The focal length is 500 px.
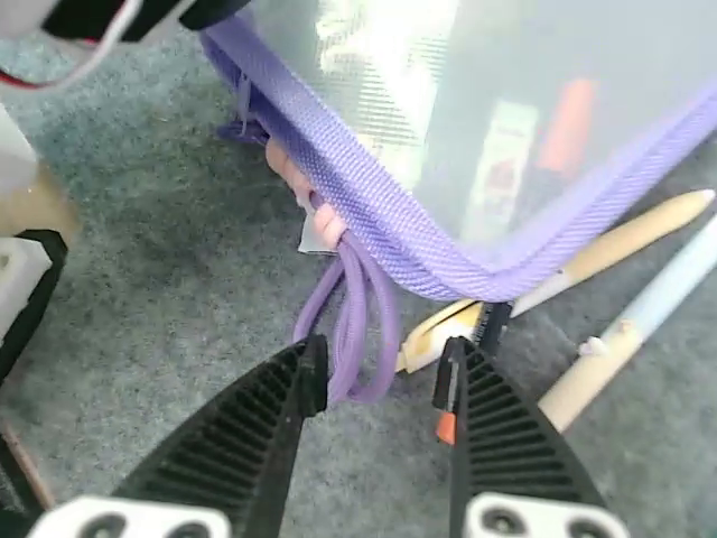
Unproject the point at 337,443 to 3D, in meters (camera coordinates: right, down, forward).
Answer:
(-0.011, 0.062, 0.182)

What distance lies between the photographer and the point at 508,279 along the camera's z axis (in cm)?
14.3

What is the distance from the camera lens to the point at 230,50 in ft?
0.487

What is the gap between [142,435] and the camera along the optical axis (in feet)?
0.584

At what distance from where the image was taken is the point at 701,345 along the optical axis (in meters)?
0.194

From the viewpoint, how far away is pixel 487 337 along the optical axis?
0.184 meters

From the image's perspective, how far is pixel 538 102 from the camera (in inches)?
7.78

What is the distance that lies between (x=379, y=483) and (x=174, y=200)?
12.7 centimetres

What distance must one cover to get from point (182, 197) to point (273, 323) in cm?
5.7

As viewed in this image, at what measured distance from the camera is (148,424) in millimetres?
178

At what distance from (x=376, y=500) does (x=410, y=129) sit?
13.7 cm

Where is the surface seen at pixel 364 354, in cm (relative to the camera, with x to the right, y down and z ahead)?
(-0.2, 3.1, 18.5)

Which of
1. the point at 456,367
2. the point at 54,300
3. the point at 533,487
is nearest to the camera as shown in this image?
the point at 533,487

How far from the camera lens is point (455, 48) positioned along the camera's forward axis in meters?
0.198

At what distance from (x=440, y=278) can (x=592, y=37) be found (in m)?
0.133

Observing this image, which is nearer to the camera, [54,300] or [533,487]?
[533,487]

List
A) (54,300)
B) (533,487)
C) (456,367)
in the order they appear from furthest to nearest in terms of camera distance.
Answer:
(54,300)
(456,367)
(533,487)

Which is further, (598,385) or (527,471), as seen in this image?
(598,385)

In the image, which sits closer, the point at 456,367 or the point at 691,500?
the point at 456,367

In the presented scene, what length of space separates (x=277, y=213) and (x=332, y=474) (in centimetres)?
9.7

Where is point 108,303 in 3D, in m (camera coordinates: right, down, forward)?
(-0.093, 0.012, 0.181)

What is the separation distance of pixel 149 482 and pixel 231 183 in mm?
126

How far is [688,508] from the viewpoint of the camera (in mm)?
189
